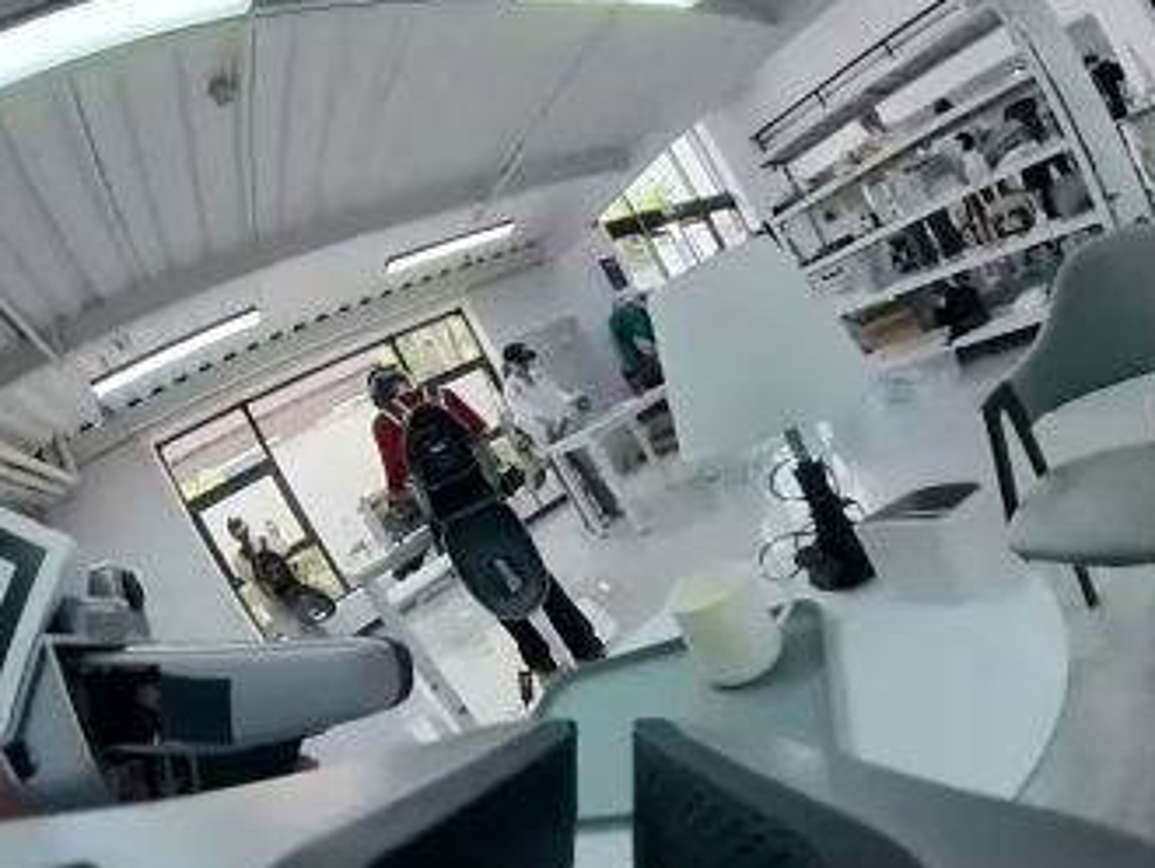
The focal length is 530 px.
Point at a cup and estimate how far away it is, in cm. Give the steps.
Location: (729, 635)
Endpoints: (684, 647), (775, 601)
Size in pixels = √((775 - 684)² + (647 - 601)²) = 102 px
True size ≈ 9.2 cm
Depth = focal length × true size / size in pixels = 530 × 9.2 / 102 = 47.8 cm
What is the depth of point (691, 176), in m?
4.657
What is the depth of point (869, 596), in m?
0.480
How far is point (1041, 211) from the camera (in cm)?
228.4
